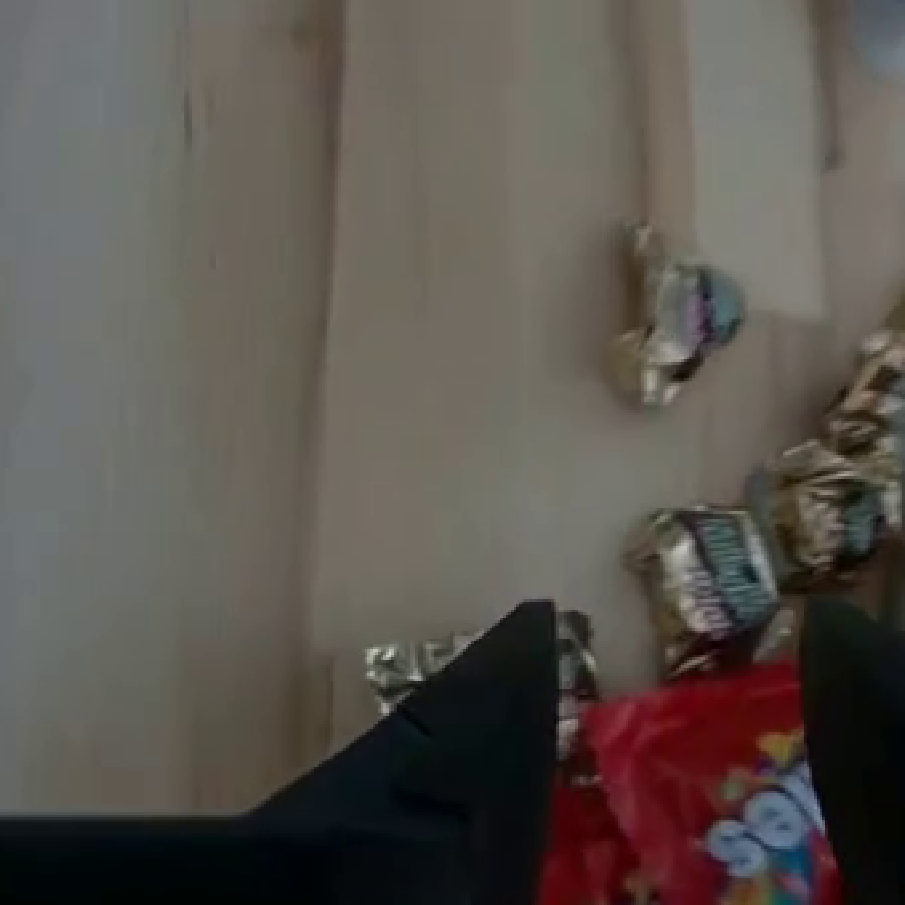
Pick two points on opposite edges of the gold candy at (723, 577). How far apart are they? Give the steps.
Physical span ≈ 2.9 cm
Edge pixels: (650, 604), (767, 562)
Span in pixels = √((767 - 650)² + (604 - 562)²) = 124 px
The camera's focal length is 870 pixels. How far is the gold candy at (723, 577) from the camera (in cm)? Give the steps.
Distance = focal length · physical span / span in pixels = 870 · 2.9 / 124 = 20.3 cm
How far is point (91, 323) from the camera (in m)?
0.167
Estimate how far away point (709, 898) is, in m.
0.156
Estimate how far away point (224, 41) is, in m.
0.189
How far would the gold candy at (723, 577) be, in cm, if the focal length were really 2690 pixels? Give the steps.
Distance = focal length · physical span / span in pixels = 2690 · 2.9 / 124 = 62.9 cm
